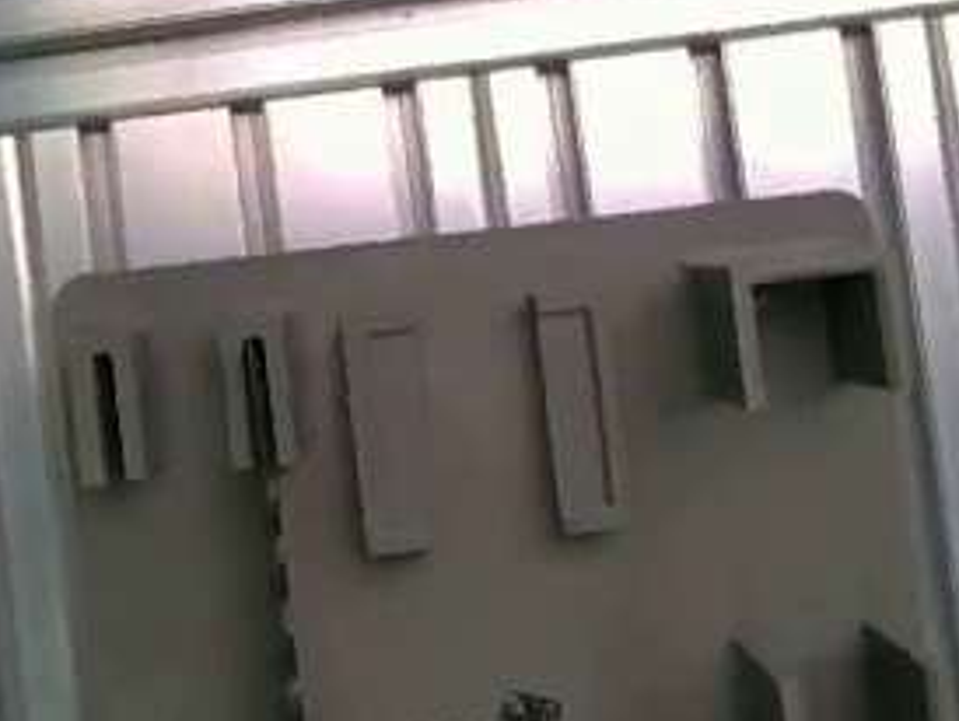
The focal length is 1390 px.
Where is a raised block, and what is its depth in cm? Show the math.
Pixel: (386, 435)
Edge pixels: (379, 319), (402, 556)
Size in pixels = √((402 − 379)² + (556 − 319)²) = 238 px
Physical size ≈ 5.7 cm
Depth = focal length × physical size ÷ size in pixels = 1390 × 5.7 ÷ 238 = 33.3 cm
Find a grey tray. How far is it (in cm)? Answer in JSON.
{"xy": [659, 631], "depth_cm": 34.5}
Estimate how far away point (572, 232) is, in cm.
35.0
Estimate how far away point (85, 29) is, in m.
0.36
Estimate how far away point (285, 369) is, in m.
0.33
